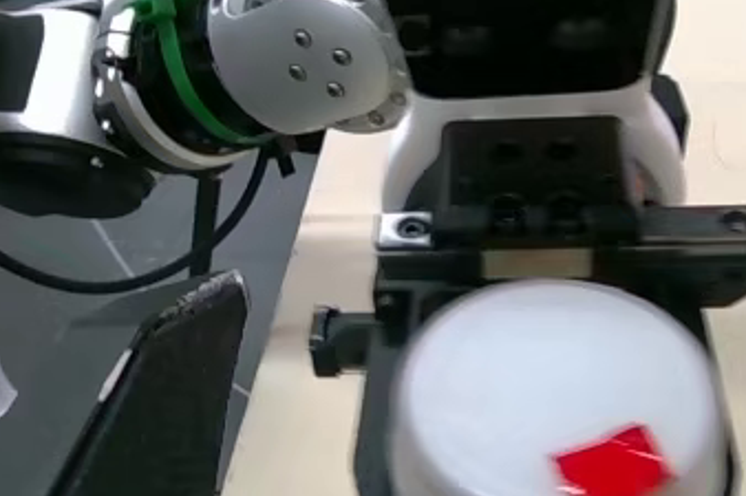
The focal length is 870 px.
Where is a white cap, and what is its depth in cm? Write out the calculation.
Position in the image: (526, 373)
Endpoints: (391, 451), (725, 451)
Span in the image = 725 - 391 = 334 px
Physical span ~ 3.5 cm
Depth = focal length * physical span / span in the image = 870 * 3.5 / 334 = 9.1 cm
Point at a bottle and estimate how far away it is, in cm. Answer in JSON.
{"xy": [559, 444], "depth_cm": 8.5}
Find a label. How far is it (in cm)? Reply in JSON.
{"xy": [614, 477], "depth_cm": 8.2}
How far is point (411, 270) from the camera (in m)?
0.143
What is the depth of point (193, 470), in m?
0.083
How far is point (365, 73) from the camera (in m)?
0.262
